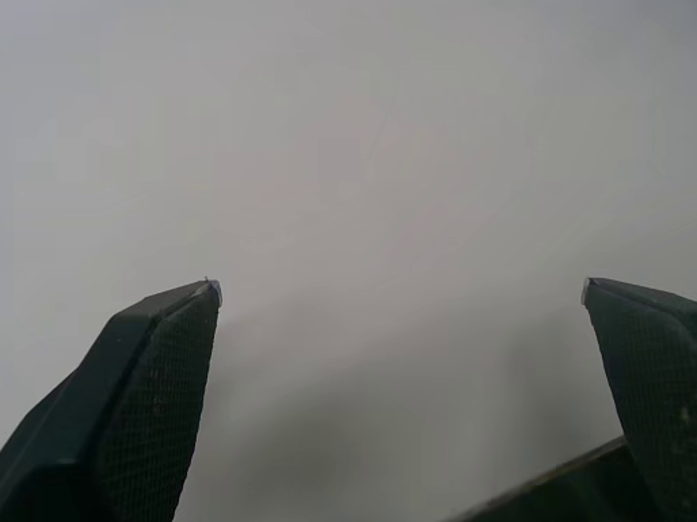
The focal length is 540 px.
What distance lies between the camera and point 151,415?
70 mm

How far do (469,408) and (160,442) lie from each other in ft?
0.23

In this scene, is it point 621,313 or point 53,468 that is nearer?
point 53,468

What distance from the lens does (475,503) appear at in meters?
0.11

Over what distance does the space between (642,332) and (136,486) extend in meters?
0.07

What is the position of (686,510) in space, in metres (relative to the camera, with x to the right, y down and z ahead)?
(0.045, 0.033, 0.069)

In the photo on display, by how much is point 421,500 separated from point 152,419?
0.205 ft

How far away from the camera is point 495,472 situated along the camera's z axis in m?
0.11

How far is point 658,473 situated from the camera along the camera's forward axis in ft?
0.25

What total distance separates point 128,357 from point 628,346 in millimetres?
75

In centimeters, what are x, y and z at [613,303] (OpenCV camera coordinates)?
(4.6, 0.7, 9.1)

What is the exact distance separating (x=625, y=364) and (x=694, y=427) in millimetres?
19

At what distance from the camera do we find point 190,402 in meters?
0.09

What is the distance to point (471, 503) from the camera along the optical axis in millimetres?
111

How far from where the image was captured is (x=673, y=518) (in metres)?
0.07

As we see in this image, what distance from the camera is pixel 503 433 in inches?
4.57

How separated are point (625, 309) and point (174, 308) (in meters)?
0.07

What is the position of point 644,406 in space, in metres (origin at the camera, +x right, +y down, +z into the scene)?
(0.045, 0.022, 0.079)

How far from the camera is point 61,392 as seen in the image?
64mm
